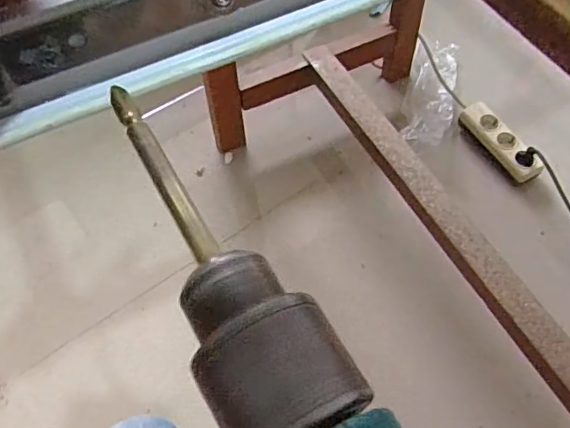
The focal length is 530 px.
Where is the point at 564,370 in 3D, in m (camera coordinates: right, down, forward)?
(0.364, 0.204, 0.663)

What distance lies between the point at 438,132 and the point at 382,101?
13.7 centimetres

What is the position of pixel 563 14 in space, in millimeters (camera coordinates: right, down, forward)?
(108, -77, 204)

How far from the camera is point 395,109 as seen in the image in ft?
3.48

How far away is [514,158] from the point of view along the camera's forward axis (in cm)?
96.6

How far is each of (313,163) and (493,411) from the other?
0.56 m

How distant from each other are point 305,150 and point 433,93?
304mm

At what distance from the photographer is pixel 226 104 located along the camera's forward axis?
0.97m

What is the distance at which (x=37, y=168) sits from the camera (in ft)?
3.32

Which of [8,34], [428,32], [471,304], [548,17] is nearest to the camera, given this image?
[8,34]

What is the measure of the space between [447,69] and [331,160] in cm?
33.8

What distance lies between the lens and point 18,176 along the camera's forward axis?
1.02 meters

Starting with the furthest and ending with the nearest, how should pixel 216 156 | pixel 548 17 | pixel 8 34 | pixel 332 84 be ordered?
pixel 216 156
pixel 332 84
pixel 548 17
pixel 8 34

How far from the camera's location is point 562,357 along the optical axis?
2.202 feet

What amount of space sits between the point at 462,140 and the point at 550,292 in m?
0.34

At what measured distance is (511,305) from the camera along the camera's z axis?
715mm

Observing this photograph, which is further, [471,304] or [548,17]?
[471,304]

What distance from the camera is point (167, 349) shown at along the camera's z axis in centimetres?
87.2

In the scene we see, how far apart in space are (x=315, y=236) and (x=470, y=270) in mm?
305

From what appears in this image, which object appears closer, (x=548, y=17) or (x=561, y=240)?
(x=548, y=17)

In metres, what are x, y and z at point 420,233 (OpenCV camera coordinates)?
(0.241, 0.034, 0.931)

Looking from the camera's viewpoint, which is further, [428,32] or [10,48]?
[428,32]

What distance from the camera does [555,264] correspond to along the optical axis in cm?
90.5
